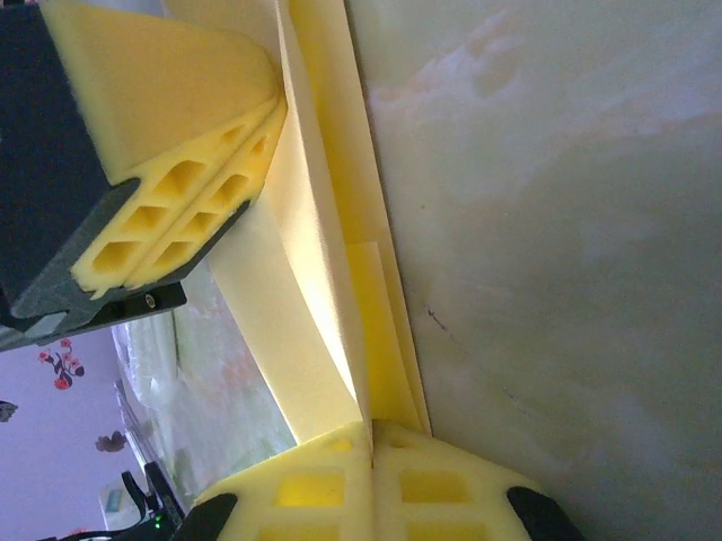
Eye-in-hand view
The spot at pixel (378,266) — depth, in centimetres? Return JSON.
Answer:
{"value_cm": 8.6}
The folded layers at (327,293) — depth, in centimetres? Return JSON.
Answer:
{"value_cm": 9.3}
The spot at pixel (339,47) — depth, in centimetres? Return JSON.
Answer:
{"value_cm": 8.2}
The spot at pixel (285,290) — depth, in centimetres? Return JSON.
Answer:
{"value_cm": 11.5}
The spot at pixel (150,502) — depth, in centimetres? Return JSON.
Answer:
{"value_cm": 42.9}
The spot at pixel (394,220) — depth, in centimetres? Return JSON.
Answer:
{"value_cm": 8.2}
